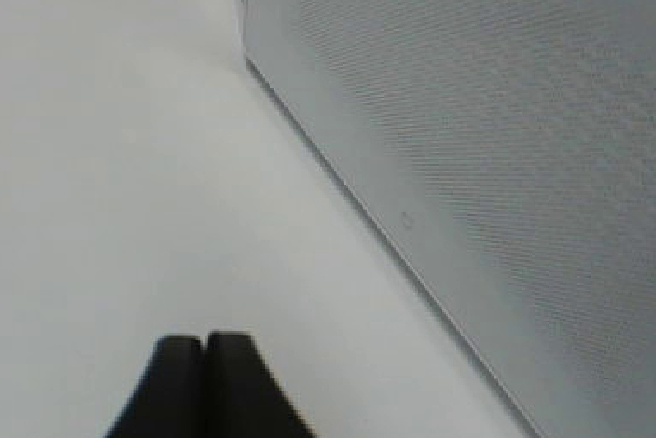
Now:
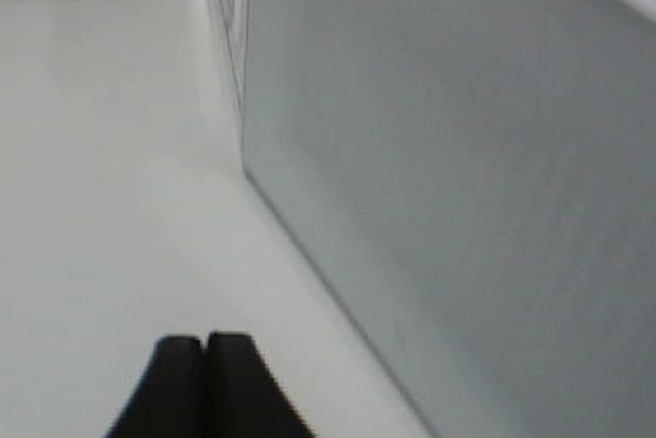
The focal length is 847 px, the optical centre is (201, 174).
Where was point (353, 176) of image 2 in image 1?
[361, 64]
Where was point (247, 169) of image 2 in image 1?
[249, 62]
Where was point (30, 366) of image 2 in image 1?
[27, 262]
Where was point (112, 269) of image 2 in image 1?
[111, 166]
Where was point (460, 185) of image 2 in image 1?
[475, 64]
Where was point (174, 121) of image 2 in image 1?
[174, 15]
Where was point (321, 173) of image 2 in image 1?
[326, 62]
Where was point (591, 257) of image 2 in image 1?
[614, 133]
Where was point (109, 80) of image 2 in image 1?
out of view
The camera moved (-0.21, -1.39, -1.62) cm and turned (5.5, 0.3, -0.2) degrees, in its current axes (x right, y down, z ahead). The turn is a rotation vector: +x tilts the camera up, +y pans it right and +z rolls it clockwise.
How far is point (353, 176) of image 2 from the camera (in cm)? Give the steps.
Match in image 1: (361, 64)
Lens distortion: small
Corrected for the turn = (361, 64) rotated by (-5.5, -0.3, 0.2) degrees = (355, 147)
Parallax in y = 147 - 176 = -29 px
Pixels from centre = 147 - 174 = -27 px
Depth = (focal length * move down - pixels from centre * move ahead) / parallax = (847 * (-1.39) - (-27) * (-1.62)) / (-29) = (-1177.33 - 43.74) / (-29) = -1221.07 / (-29) = 42.1 cm
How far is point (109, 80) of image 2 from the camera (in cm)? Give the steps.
Match in image 1: out of view, so can't triangulate
Depth by eye: about 62.2 cm
